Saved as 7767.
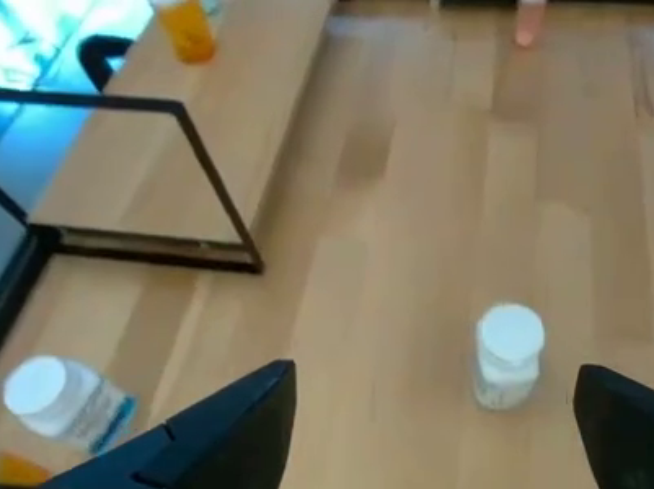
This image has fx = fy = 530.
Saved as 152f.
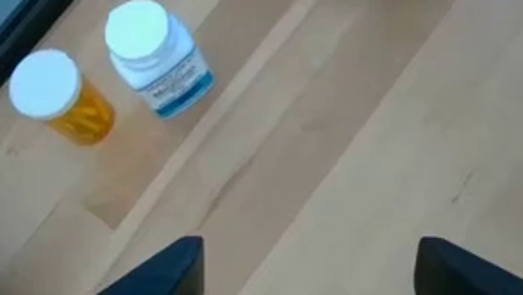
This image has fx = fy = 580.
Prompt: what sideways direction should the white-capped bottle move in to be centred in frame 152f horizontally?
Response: right

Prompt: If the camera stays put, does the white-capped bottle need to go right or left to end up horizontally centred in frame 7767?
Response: right

